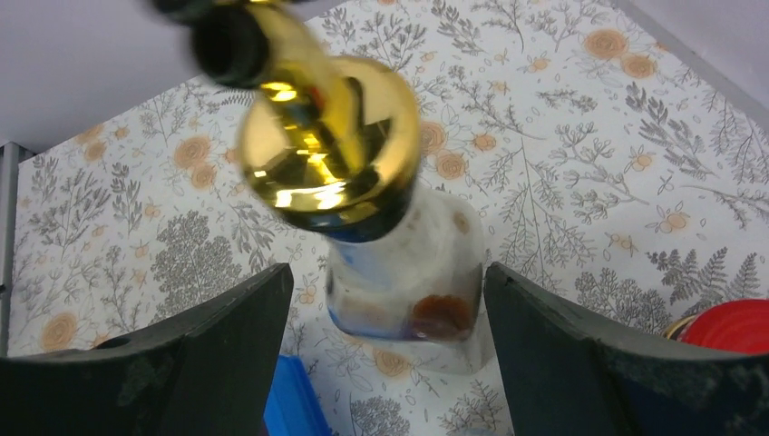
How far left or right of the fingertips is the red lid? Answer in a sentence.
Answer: Compared with the fingertips, the red lid sits off to the side by 135 mm to the right.
